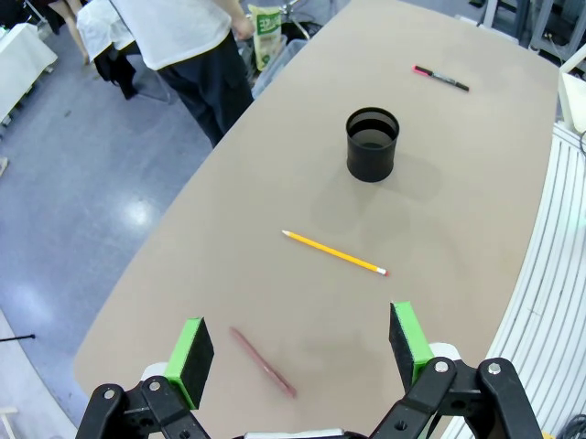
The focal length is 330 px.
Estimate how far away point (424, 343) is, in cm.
11.0
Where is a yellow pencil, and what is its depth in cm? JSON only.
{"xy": [299, 238], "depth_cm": 53.8}
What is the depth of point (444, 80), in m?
0.615
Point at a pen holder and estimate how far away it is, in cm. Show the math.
Position in the image: (371, 127)
Opposite edges: (348, 144), (395, 144)
Size in pixels = 395 - 348 = 47 px
Physical size ≈ 7.1 cm
Distance = focal length · physical size / size in pixels = 330 · 7.1 / 47 = 49.9 cm
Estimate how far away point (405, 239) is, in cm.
51.3
